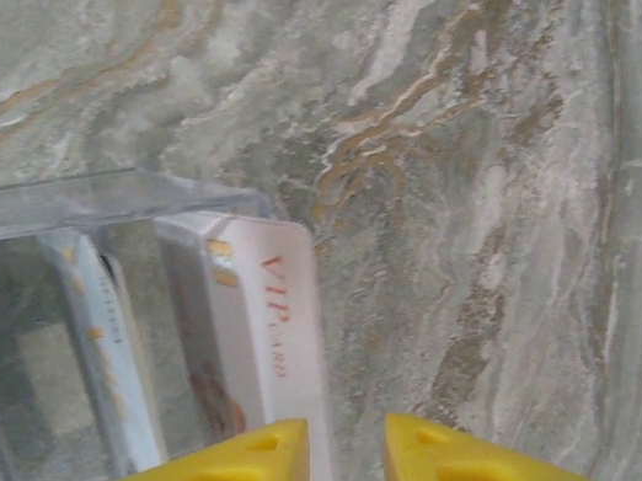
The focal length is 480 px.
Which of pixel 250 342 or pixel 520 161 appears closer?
pixel 250 342

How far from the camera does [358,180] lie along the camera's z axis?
0.180m

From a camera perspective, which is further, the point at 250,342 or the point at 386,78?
the point at 386,78

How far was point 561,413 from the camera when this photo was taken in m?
0.258

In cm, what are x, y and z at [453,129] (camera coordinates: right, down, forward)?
(5.2, -4.4, 18.9)

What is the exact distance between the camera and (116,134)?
147 millimetres

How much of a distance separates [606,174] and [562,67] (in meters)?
0.060

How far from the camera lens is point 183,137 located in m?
0.154

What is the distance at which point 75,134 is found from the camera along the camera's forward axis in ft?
0.471

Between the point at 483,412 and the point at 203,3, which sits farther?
the point at 483,412

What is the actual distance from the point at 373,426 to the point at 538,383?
0.096 meters

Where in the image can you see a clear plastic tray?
[53, 321]

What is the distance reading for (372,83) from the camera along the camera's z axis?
6.79 inches

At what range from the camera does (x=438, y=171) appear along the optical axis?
0.191m

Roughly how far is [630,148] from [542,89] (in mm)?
65

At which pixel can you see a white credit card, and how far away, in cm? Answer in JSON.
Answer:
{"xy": [267, 321], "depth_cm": 11.0}

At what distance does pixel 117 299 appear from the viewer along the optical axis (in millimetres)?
95

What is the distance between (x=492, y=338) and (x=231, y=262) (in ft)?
0.519

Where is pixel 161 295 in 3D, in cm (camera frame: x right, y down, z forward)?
(-5.4, 1.9, 16.4)
